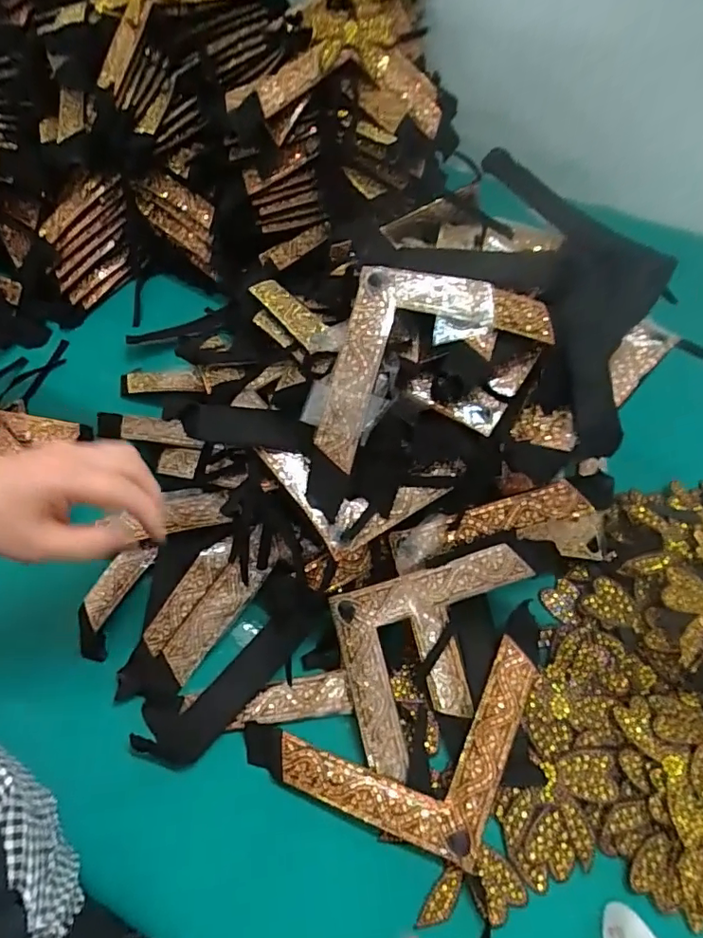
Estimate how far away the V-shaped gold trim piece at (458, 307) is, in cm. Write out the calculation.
Endpoints: (315, 445), (538, 302)
Real span ≈ 19.2 cm
Apparent span = √((538 − 315)² + (445 − 302)²) = 265 px
Focal length ≈ 530 px
Depth = focal length × real span / apparent span = 530 × 19.2 / 265 = 38.4 cm
